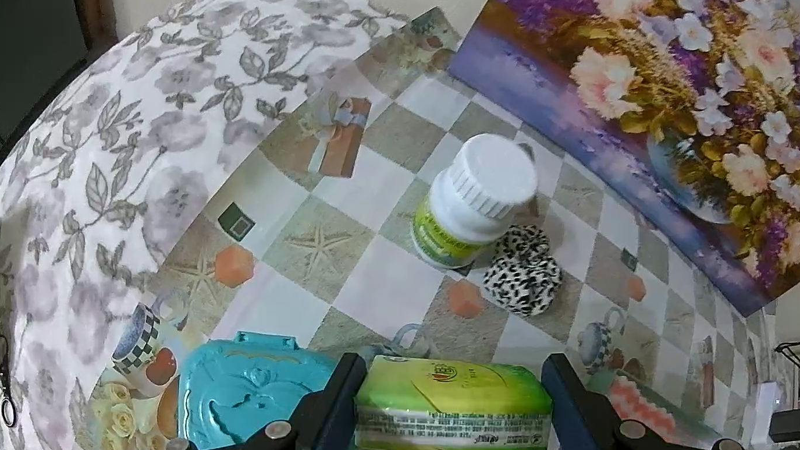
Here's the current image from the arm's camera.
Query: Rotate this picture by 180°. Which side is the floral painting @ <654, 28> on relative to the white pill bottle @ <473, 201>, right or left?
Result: left
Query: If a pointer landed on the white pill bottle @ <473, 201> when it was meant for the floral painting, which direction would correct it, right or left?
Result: right
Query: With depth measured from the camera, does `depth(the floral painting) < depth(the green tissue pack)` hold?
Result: no
